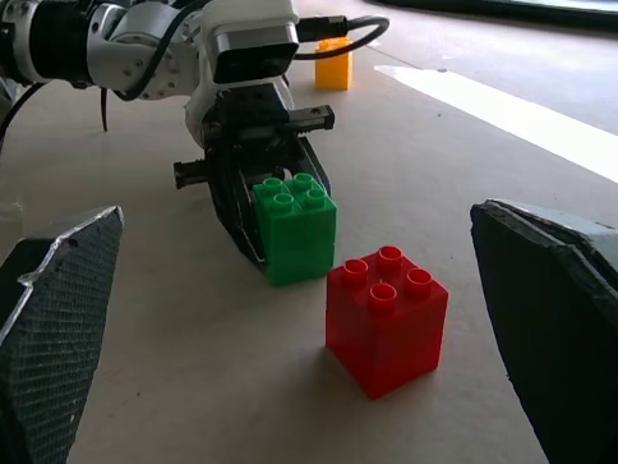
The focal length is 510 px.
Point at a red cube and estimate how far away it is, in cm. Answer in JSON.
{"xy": [386, 318], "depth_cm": 16.2}
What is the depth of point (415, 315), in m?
0.17
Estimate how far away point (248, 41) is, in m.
0.25
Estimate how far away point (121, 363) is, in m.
0.20
